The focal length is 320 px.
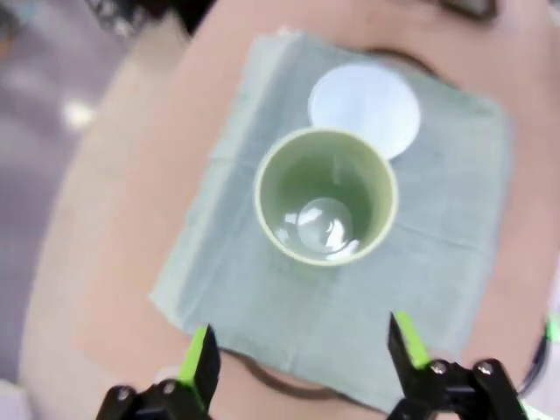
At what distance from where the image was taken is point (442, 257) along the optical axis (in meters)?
0.319

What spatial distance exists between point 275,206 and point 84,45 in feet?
6.861

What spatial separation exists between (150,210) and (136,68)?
147.2 cm

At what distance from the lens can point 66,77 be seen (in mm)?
1518

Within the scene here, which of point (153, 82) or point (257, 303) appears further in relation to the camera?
point (153, 82)

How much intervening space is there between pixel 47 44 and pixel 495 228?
2.547 meters

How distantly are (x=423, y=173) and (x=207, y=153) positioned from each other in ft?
0.856

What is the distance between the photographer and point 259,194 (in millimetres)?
196

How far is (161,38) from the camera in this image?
58.09 inches

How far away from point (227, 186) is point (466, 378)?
0.302 meters

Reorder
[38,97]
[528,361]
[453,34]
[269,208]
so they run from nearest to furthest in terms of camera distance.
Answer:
[269,208] → [528,361] → [453,34] → [38,97]

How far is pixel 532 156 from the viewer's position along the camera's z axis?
13.08 inches

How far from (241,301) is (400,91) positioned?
28.7cm

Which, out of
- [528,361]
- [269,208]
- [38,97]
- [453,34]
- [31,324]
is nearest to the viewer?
[269,208]

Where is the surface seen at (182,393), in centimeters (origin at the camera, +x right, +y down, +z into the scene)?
(-3.1, 5.7, 8.7)

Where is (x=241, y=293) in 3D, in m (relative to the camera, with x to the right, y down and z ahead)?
(-0.043, 0.086, 0.341)

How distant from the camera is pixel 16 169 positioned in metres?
1.457

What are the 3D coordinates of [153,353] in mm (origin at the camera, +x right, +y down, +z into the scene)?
(-159, 175, 353)

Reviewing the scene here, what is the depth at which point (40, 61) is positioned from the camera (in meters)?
1.548

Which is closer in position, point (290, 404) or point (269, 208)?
point (269, 208)

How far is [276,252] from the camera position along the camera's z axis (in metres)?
0.349

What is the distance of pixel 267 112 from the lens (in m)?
0.358

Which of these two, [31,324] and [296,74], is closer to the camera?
[296,74]
